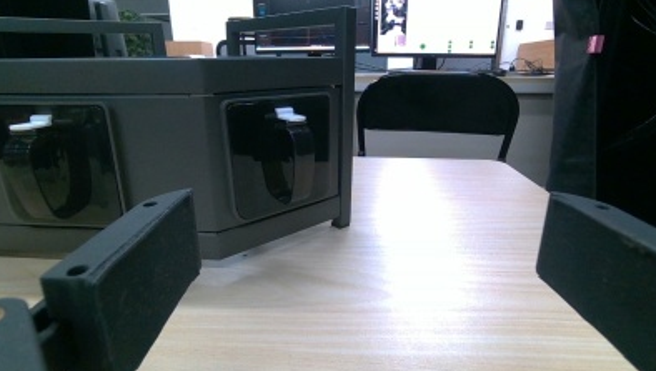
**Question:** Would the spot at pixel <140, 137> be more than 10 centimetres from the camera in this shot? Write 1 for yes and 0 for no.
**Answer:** 1

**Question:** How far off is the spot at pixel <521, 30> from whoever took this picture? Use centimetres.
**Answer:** 351.7 centimetres

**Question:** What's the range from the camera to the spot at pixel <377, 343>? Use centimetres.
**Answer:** 14.6 centimetres

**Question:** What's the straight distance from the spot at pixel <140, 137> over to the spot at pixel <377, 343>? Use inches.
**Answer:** 5.6 inches

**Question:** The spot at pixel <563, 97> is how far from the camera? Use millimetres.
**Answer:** 1237 millimetres

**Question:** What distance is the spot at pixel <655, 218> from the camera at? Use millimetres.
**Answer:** 1155 millimetres

